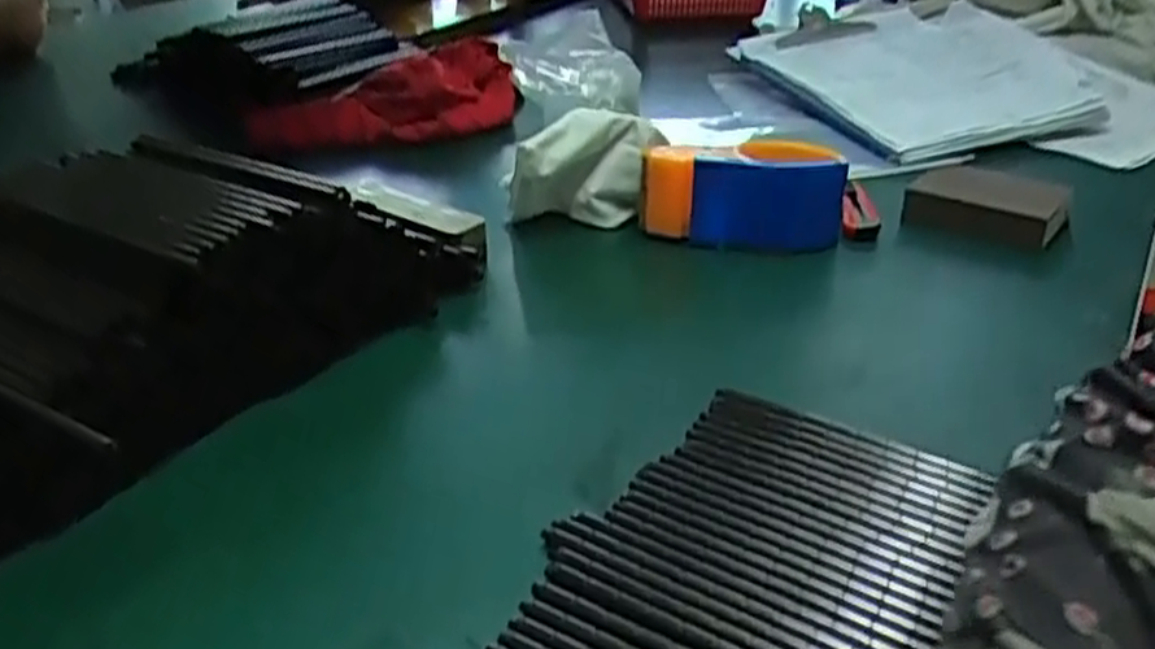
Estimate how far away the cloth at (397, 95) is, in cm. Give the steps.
Endpoints: (253, 145), (512, 71)
Physical span: about 23.5 cm
Span in pixels = sqrt((512 - 253)^2 + (145 - 71)^2) = 269 px
Focal length: about 970 px
Distance = focal length * physical span / span in pixels = 970 * 23.5 / 269 = 84.7 cm
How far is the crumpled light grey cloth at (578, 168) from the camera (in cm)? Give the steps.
Endpoints: (518, 144), (667, 143)
Physical span: about 10.1 cm
Span in pixels = sqrt((667 - 518)^2 + (144 - 143)^2) = 149 px
Distance = focal length * physical span / span in pixels = 970 * 10.1 / 149 = 65.8 cm
